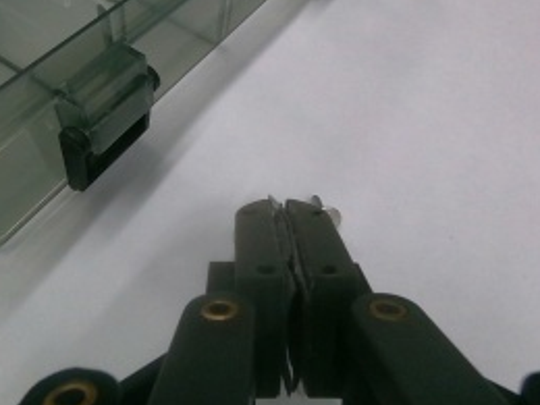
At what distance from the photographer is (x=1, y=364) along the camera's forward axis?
9.0cm

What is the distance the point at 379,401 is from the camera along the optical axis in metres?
0.061

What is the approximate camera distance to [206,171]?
12.6 centimetres

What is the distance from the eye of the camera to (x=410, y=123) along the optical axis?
15.2 centimetres

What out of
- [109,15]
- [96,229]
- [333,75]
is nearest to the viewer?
[109,15]

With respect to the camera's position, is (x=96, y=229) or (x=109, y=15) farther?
(x=96, y=229)

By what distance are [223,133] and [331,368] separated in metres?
0.079

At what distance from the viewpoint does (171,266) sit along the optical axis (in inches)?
4.31

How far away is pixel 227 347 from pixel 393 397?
2.2cm

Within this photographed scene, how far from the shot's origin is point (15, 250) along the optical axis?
103 mm

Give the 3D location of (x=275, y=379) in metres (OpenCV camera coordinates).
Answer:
(0.001, 0.030, 0.075)

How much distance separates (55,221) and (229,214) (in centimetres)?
4.4

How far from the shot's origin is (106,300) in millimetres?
102

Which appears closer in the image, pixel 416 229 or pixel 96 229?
pixel 96 229

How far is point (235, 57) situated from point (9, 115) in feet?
0.289

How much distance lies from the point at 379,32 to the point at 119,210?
0.120m

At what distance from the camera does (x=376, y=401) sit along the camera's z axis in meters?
0.062

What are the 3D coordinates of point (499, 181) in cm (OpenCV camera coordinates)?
(7.1, -0.6, 14.7)

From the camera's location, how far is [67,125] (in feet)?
0.298

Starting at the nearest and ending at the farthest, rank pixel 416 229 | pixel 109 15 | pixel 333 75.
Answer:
1. pixel 109 15
2. pixel 416 229
3. pixel 333 75

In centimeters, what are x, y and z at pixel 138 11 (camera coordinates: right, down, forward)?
(-2.9, -4.2, 9.7)

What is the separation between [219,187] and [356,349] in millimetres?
67

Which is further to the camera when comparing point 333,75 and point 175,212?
point 333,75
